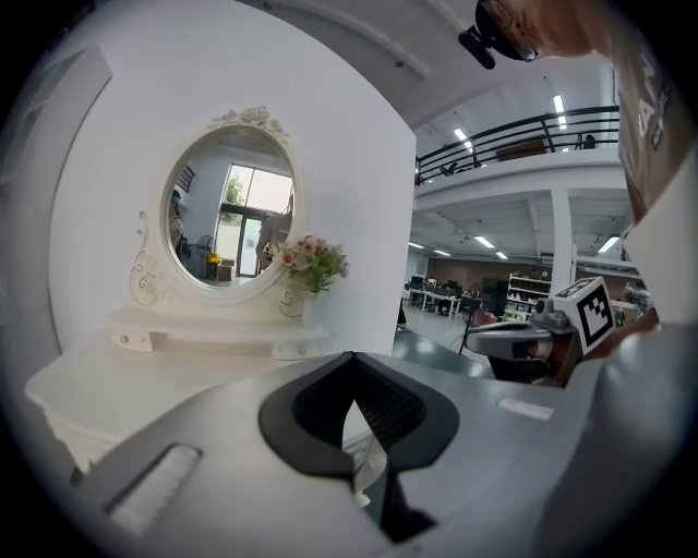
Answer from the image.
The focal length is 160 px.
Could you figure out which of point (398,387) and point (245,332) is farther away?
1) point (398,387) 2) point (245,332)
2
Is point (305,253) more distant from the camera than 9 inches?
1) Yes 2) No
1
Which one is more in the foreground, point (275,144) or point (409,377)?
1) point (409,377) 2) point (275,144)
1
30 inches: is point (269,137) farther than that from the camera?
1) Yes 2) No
2
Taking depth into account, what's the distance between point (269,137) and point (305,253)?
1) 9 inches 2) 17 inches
2
